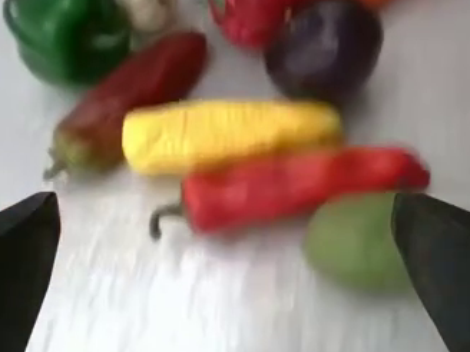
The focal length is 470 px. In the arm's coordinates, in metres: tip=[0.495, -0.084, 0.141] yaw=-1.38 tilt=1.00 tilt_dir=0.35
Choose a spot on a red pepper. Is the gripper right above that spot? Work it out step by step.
Red pepper: pixel (294, 188)
Spot straight below the gripper: (275, 341)
Error right in the image: about 0.019 m
Error up in the image: about 0.061 m
Image right, in the arm's axes = (cos(yaw), sin(yaw)) = (cos(-1.38), sin(-1.38)) = (0.190, -0.982)
Image up, in the arm's axes = (-sin(yaw), cos(yaw)) = (0.982, 0.190)
Move = error right * image right + error up * image up = 0.019 * (0.190, -0.982) + 0.061 * (0.982, 0.190) = (0.064, -0.007) m
Target = tip + move = (0.495, -0.084) + (0.064, -0.007) = (0.559, -0.091) m
Length of the move = sqrt(0.064^2 + (-0.007)^2) = 0.064 m
Lined up (within 0.02 m)? 0.064 >= 0.02, so no
